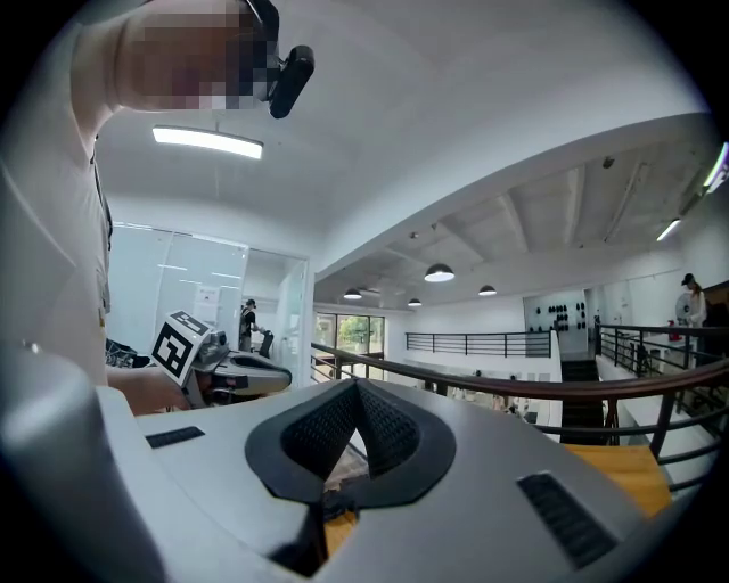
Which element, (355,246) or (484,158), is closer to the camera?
(484,158)

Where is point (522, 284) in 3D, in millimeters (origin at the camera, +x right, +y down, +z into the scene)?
(5326, -240, 4635)

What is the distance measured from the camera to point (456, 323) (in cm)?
657.9

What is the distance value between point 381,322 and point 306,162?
6.684m

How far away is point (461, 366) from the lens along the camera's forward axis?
592.3 cm

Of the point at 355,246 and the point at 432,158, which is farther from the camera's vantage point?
the point at 355,246

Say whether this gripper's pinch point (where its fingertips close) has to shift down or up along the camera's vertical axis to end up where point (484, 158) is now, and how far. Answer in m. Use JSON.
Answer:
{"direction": "up", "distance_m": 0.903}

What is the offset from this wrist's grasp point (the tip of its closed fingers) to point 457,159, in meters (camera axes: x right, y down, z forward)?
(0.672, -0.999, 0.868)

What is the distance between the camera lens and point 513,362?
4.557m

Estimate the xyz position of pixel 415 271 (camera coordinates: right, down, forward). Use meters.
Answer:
(1.890, -0.738, 6.309)

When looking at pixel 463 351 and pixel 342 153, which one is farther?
pixel 463 351

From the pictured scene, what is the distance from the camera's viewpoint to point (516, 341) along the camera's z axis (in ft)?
15.399

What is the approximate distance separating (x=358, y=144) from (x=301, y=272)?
211.6 cm

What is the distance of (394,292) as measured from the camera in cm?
583.4

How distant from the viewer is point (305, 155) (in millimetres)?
2063

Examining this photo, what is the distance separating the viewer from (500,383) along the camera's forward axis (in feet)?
2.287

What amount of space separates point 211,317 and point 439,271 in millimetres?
3387

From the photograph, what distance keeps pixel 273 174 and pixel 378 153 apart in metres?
1.728

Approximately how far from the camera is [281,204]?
2509mm

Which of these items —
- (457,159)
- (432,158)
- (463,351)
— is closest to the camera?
(457,159)

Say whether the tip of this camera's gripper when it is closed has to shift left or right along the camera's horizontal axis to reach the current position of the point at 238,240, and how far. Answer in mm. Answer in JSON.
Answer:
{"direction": "left", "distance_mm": 1793}

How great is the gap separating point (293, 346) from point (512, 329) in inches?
267.39

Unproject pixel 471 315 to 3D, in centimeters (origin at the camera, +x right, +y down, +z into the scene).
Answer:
(420.1, 98.5, 616.5)

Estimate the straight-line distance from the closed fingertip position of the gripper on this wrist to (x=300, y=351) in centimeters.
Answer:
265.4

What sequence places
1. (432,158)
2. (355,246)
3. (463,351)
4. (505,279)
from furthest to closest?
(463,351) > (505,279) > (355,246) > (432,158)

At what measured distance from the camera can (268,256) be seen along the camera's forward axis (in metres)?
2.362

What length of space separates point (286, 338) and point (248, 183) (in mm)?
2749
